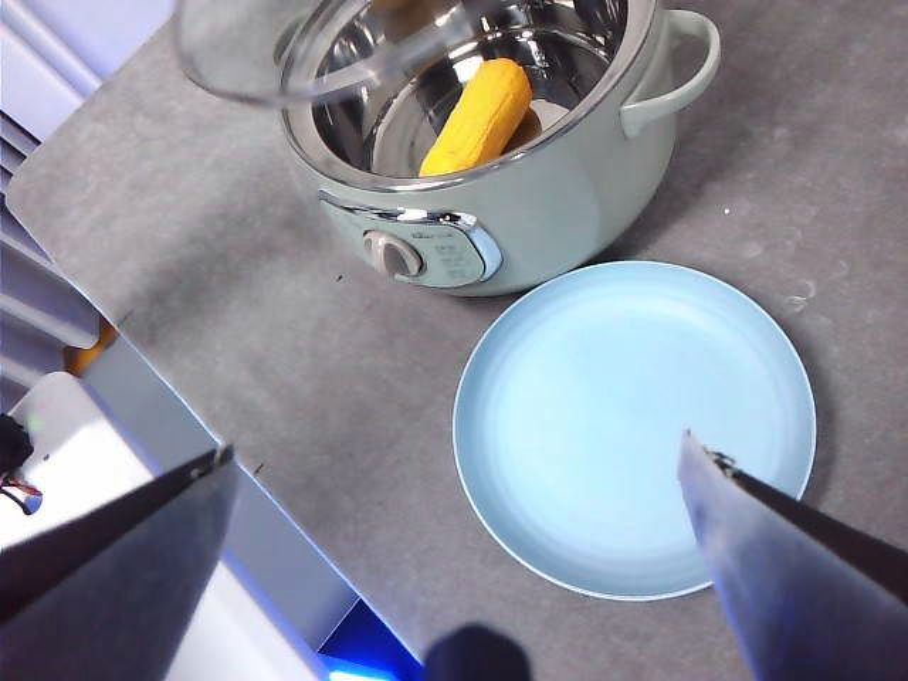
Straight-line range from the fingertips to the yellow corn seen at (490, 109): 0.326 m.
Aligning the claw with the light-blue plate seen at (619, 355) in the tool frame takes 0.097 m right and 0.083 m down.
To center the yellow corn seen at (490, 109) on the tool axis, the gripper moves 0.017 m right and 0.060 m up.
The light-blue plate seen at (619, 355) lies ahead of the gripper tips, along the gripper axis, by 0.255 m.
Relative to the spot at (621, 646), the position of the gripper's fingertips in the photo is higher.
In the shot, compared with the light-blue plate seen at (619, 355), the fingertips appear lower.
